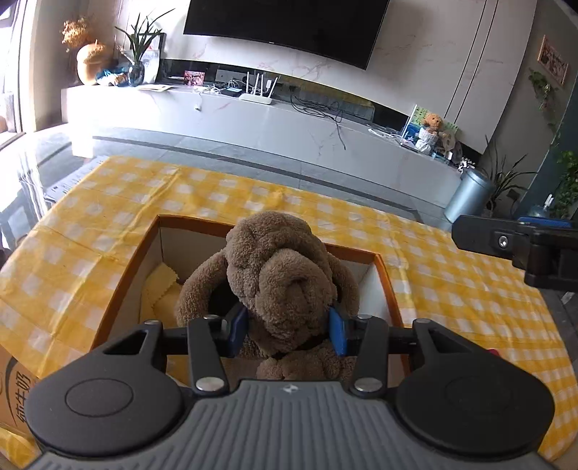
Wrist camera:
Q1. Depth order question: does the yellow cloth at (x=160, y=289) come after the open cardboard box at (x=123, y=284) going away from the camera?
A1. yes

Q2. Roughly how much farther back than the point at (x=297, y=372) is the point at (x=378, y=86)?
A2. 1394 mm

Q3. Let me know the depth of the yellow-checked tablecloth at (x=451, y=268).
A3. 480 mm

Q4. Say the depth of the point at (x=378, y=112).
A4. 1677 mm

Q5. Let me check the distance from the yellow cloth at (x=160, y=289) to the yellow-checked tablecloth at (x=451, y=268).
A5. 515 mm

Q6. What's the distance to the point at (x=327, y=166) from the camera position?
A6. 1669 mm

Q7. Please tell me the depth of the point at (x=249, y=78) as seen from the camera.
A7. 1529 mm

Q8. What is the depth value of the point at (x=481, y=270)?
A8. 511 mm

